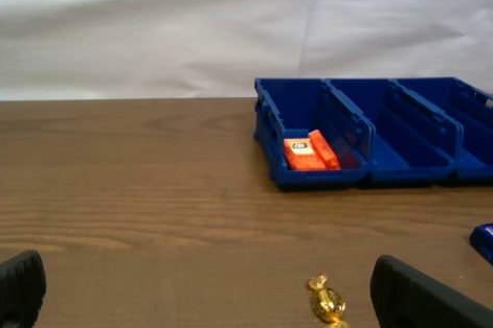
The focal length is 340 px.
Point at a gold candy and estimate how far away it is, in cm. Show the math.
Position in the image: (326, 304)
Edges: (312, 310), (344, 303)
Apparent span = sqrt((344 - 312)**2 + (310 - 303)**2) = 33 px
Actual span ~ 2.6 cm
Distance = focal length * actual span / apparent span = 340 * 2.6 / 33 = 26.8 cm
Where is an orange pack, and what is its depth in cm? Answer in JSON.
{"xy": [310, 151], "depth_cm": 40.0}
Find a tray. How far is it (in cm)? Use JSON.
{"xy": [397, 171], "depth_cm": 37.3}
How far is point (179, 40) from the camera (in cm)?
56.7
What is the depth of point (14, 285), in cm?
8.6
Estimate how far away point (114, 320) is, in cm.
25.7
